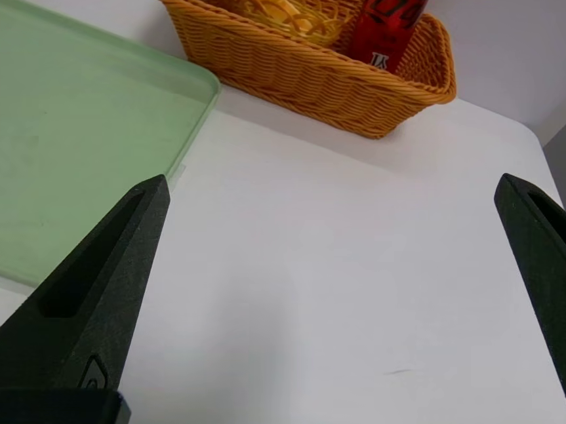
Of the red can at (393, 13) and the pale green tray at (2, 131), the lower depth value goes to the pale green tray.
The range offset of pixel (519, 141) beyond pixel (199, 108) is 13.9 cm.
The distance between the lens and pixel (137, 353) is 24.9 cm.
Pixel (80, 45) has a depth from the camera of 41.1 cm.
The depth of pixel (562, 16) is 47.4 cm.
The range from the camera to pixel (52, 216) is 28.8 cm.
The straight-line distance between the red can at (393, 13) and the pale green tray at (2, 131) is 34.1 cm.
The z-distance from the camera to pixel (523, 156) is 51.9 cm.
